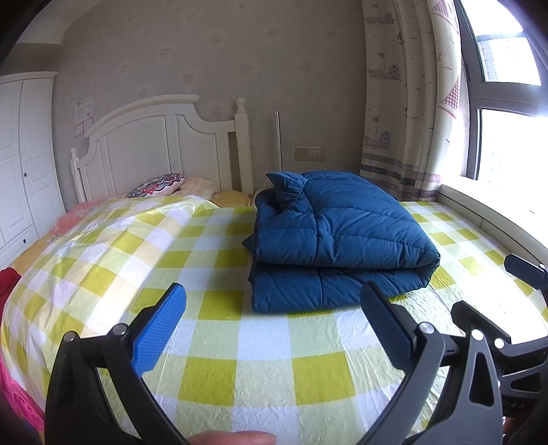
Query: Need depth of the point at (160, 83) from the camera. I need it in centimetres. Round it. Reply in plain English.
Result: 101 centimetres from the camera.
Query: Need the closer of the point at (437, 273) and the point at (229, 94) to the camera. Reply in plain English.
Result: The closer one is the point at (437, 273).
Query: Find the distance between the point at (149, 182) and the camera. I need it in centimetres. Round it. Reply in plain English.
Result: The camera is 104 centimetres from the point at (149, 182).
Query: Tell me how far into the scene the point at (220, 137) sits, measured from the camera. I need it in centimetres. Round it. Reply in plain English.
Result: That's 114 centimetres.
